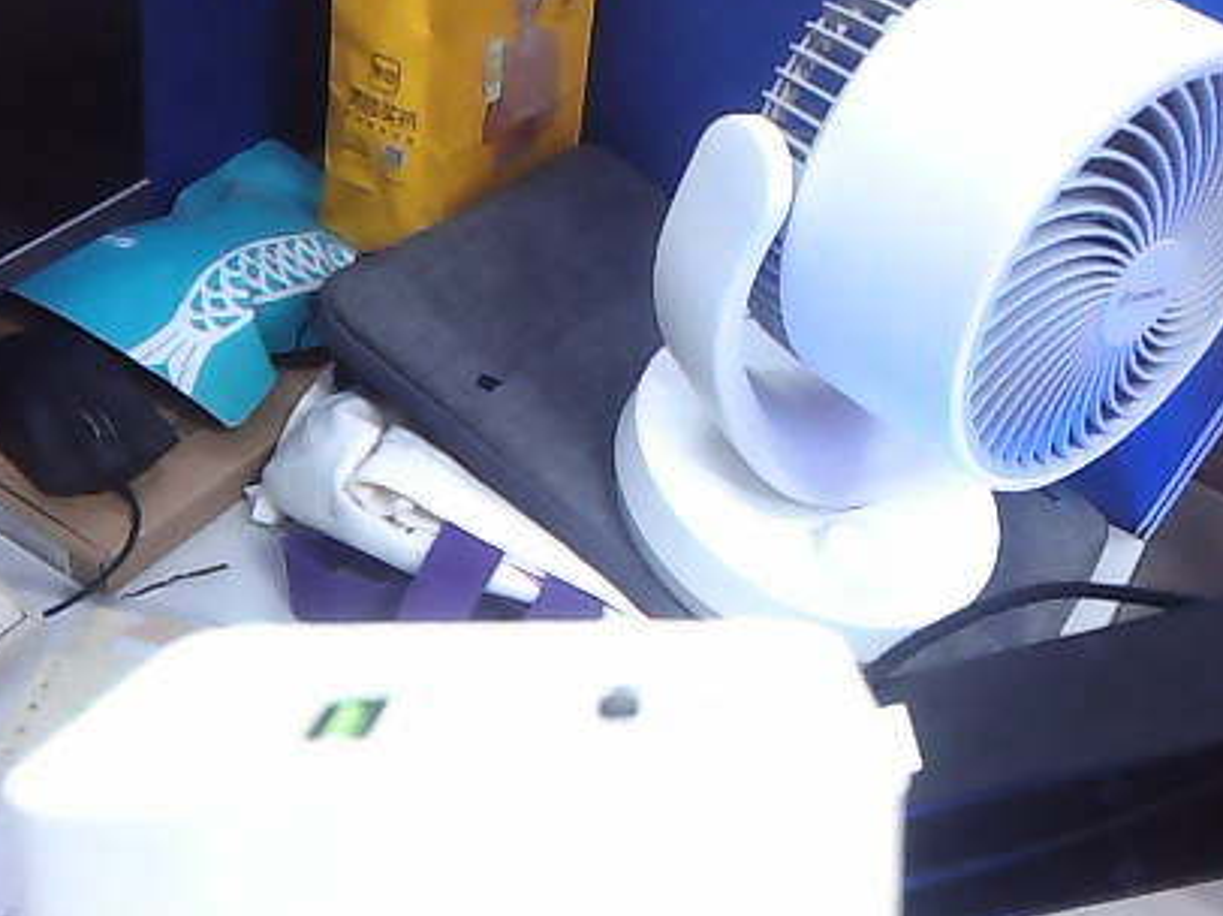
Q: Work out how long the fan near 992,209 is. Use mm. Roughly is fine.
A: about 322 millimeters
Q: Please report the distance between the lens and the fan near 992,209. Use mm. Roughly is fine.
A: about 475 millimeters
